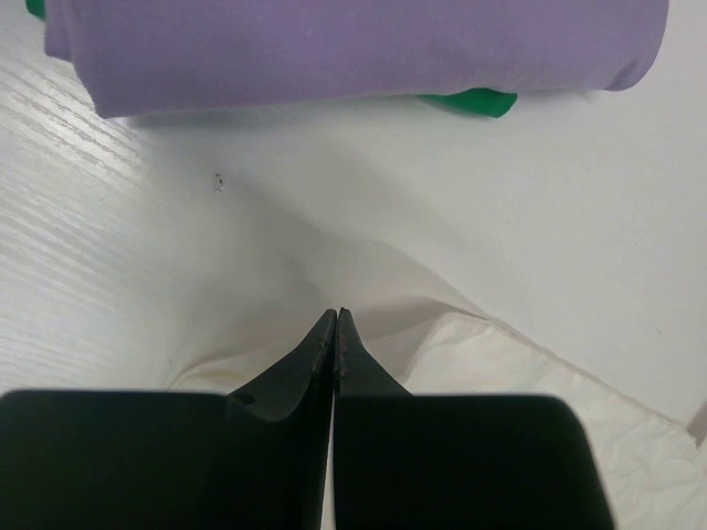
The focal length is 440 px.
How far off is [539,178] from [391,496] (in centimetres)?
24.6

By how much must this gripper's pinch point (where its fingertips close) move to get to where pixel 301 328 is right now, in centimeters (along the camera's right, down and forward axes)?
(-1.9, 1.2, 6.1)

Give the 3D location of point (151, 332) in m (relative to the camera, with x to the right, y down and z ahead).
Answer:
(-0.087, 0.027, 0.186)

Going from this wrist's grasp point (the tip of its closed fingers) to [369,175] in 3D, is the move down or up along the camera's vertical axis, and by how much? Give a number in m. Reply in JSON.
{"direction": "up", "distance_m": 0.061}

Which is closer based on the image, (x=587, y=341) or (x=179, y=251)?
(x=179, y=251)

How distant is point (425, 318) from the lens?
23.5 centimetres

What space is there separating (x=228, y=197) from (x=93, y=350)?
3.34 inches

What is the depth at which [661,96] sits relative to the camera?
0.858ft

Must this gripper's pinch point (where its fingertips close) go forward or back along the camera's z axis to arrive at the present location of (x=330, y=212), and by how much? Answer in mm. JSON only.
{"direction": "forward", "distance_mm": 54}

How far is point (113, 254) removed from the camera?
17.4 cm

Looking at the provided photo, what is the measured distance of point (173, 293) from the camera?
18.6cm

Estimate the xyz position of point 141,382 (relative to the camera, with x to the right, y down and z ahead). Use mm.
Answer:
(-93, 50, 189)

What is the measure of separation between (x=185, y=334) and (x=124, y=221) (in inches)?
2.13

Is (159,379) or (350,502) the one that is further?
(159,379)

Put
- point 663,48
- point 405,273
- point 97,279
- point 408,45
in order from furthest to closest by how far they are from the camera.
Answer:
point 663,48 → point 405,273 → point 97,279 → point 408,45

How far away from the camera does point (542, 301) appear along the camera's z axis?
0.27m

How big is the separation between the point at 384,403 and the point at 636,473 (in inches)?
16.16

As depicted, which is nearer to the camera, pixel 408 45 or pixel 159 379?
pixel 408 45

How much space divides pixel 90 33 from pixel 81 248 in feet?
0.29

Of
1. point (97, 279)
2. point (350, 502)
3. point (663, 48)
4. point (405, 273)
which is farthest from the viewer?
point (663, 48)

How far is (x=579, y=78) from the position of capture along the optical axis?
18.5 cm

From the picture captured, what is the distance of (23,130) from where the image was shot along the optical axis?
0.506ft

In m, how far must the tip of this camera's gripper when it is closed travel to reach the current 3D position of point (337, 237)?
0.07

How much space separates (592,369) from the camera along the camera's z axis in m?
0.30

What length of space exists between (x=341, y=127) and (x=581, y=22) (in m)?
0.10

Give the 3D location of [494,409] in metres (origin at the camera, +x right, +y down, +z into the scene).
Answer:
(0.011, 0.011, 0.033)

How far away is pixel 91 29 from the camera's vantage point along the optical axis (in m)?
0.11
